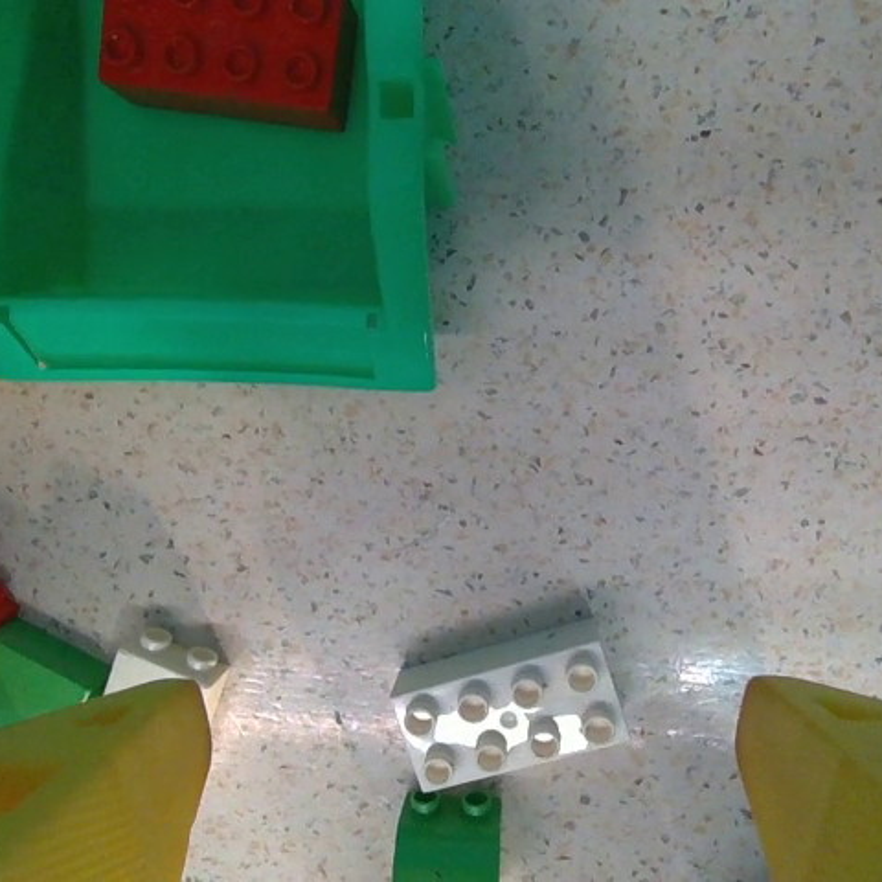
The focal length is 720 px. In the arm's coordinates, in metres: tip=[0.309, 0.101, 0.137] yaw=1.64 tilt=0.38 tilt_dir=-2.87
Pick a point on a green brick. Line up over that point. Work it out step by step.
Green brick: pixel (449, 836)
Where the gripper would land: (502, 526)
Offset right in the picture ≈ -0.015 m
Offset up in the picture ≈ -0.093 m
Picture right, in the arm's axes = (cos(yaw), sin(yaw)) = (cos(1.64), sin(1.64)) = (-0.069, 0.998)
Picture up, in the arm's axes = (-sin(yaw), cos(yaw)) = (-0.998, -0.069)
Move = offset right × picture right + offset up × picture up = -0.015 × (-0.069, 0.998) + (-0.093) × (-0.998, -0.069) = (0.094, -0.009) m
Goal = tip + move = (0.309, 0.101) + (0.094, -0.009) = (0.403, 0.092) m
Distance to move = √(0.094² + (-0.009)²) = 0.094 m
Already lined up (within 0.02 m)? 0.094 ≥ 0.02, so no
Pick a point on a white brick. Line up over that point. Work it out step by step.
White brick: pixel (511, 708)
Where the gripper would land: (502, 526)
Offset right in the picture ≈ 0.003 m
Offset up in the picture ≈ -0.049 m
Picture right, in the arm's axes = (cos(yaw), sin(yaw)) = (cos(1.64), sin(1.64)) = (-0.069, 0.998)
Picture up, in the arm's axes = (-sin(yaw), cos(yaw)) = (-0.998, -0.069)
Move = offset right × picture right + offset up × picture up = 0.003 × (-0.069, 0.998) + (-0.049) × (-0.998, -0.069) = (0.049, 0.006) m
Goal = tip + move = (0.309, 0.101) + (0.049, 0.006) = (0.358, 0.107) m
Distance to move = √(0.049² + 0.006²) = 0.049 m
Already lined up (within 0.02 m)? 0.049 ≥ 0.02, so no
